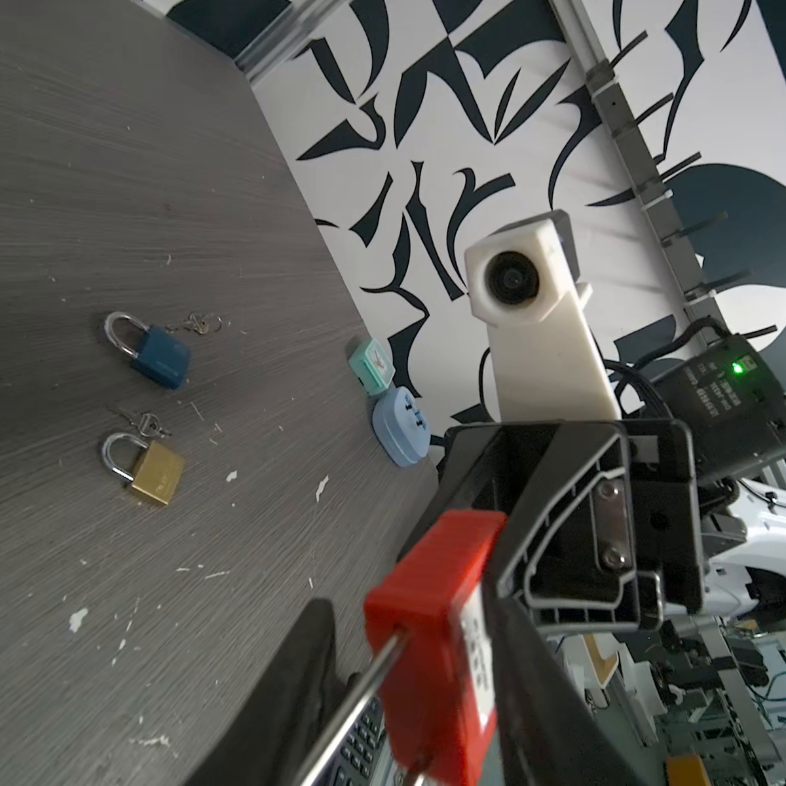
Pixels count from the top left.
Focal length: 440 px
1. Annotating this image, I draw a line starting at the gripper and ending at the brass padlock @ [156, 476]. Does it head right or left?
Options: right | left
left
2. Where should a robot be, right or left of the blue padlock @ [160, 355], to pull it away from the side edge of the picture it's nearest?
Options: right | left
right
